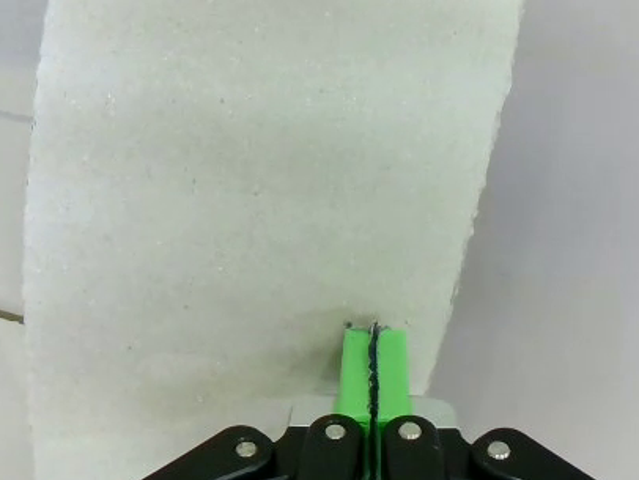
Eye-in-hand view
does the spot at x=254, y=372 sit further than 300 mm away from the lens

nope

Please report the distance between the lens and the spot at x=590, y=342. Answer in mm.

The distance between the lens and the spot at x=590, y=342 is 247 mm.

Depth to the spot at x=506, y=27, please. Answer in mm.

The spot at x=506, y=27 sits 119 mm from the camera.

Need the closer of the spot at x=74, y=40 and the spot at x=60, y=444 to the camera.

Measured from the camera, the closer of the spot at x=74, y=40 and the spot at x=60, y=444 is the spot at x=74, y=40.

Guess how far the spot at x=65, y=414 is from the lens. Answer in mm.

As far as I can tell, the spot at x=65, y=414 is 141 mm from the camera.

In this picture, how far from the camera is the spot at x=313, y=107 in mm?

The spot at x=313, y=107 appears at a camera distance of 122 mm.

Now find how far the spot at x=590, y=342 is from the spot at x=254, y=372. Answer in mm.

The distance separating the spot at x=254, y=372 and the spot at x=590, y=342 is roughly 179 mm.

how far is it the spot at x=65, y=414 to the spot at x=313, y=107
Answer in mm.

The actual distance between the spot at x=65, y=414 and the spot at x=313, y=107 is close to 104 mm.

